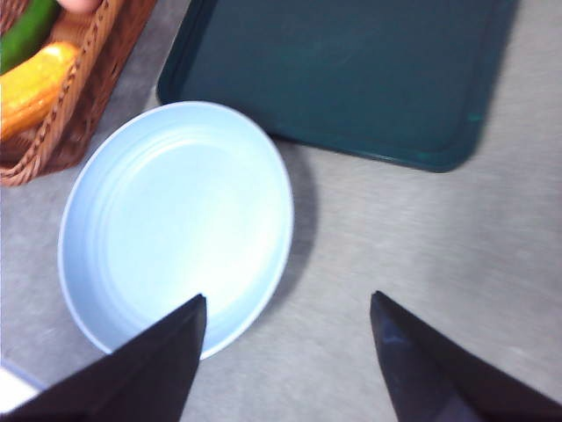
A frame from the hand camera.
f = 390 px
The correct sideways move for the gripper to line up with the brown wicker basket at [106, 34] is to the left.
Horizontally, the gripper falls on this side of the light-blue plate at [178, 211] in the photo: right
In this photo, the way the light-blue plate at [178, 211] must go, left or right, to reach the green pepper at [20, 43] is left.
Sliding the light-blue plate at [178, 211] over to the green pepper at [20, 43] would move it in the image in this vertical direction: up.
